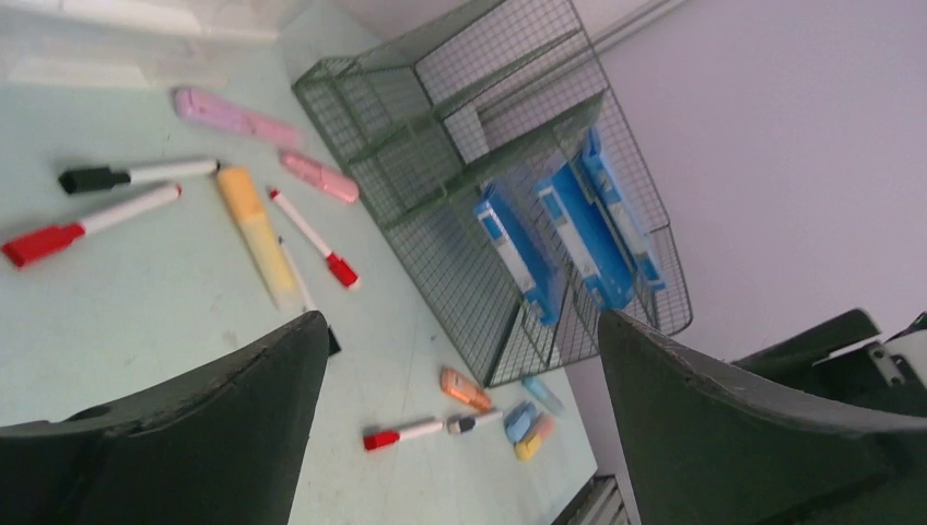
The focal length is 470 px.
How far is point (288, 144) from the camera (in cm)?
42.9
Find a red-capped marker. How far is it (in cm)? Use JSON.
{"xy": [49, 240], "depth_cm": 24.1}
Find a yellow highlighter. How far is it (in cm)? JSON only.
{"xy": [236, 186], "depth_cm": 34.8}
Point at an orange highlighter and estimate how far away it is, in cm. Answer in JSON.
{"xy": [458, 387], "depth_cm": 50.1}
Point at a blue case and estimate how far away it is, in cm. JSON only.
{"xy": [536, 273], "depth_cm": 52.4}
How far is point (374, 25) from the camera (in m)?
0.660
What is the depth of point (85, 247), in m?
0.263
